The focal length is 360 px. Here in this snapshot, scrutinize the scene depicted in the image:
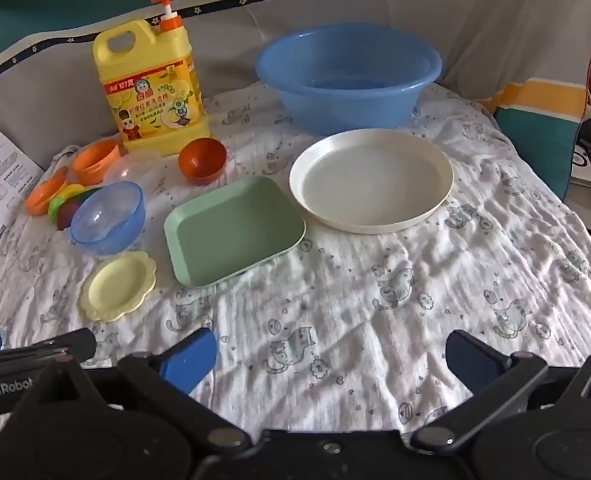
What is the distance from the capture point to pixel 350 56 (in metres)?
0.57

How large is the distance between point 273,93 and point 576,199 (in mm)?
533

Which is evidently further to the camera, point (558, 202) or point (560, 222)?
point (558, 202)

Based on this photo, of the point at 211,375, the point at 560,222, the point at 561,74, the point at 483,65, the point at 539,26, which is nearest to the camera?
the point at 211,375

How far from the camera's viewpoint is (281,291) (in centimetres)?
31.9

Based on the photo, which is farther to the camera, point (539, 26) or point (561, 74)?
point (539, 26)

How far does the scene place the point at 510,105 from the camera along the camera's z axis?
1.678ft

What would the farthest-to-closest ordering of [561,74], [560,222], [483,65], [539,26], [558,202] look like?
1. [483,65]
2. [539,26]
3. [561,74]
4. [558,202]
5. [560,222]

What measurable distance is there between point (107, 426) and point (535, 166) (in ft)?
1.98

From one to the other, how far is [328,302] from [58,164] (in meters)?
0.64

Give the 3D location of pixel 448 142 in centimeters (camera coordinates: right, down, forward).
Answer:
(20.9, -13.6, 44.8)

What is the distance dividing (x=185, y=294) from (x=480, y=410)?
1.029 ft

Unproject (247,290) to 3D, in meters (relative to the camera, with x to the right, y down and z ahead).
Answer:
(-0.046, 0.047, 0.330)

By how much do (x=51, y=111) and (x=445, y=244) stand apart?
0.81 meters

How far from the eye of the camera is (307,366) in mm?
266

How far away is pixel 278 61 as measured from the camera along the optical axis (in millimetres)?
530

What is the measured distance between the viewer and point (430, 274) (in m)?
0.30

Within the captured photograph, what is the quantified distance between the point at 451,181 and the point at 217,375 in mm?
312

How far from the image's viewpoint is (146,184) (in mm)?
492

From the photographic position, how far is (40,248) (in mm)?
438

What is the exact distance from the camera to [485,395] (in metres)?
0.06

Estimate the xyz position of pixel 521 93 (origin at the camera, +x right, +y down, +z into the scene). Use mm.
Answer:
(379, -256, 483)
